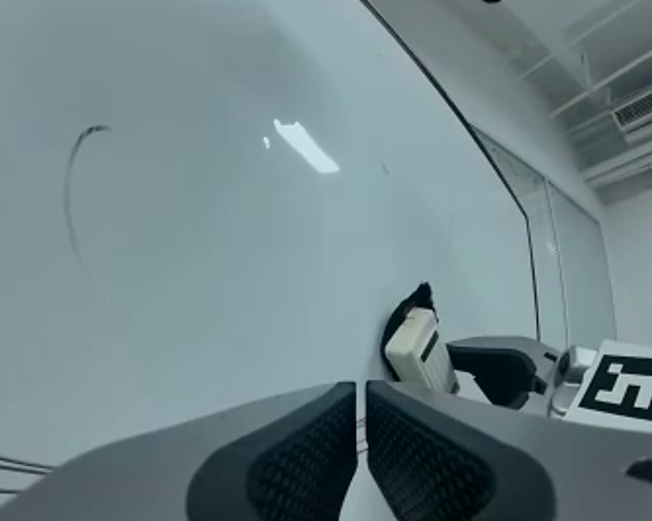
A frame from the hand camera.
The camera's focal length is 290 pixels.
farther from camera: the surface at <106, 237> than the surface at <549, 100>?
No
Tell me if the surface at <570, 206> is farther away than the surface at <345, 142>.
Yes
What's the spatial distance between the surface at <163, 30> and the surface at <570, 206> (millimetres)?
About 2582 mm
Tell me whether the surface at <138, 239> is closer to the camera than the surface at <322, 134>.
Yes
